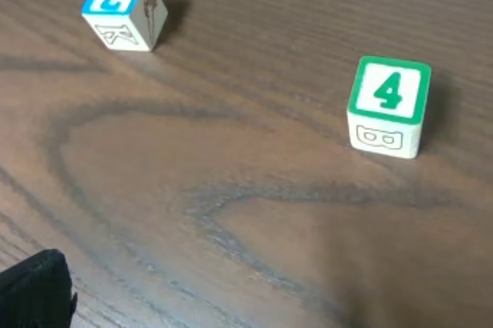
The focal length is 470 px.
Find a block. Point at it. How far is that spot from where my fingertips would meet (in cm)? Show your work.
Where the fingertips would meet: at (289, 286), depth ≈ 9.5 cm
Block: at (388, 97), depth ≈ 18.7 cm
Ahead = object depth - fingertip depth = 18.7 - 9.5 = 9.2 cm
Right of the fingertips ≈ 4.0 cm
Down from the fingertips ≈ -4.2 cm
Total distance = √(ahead² + right² + down²) = √(9.2² + 4.0² + (-4.2)²) = 10.9 cm
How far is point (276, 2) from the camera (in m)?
0.264
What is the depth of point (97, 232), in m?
0.211
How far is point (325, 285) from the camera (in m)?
0.183
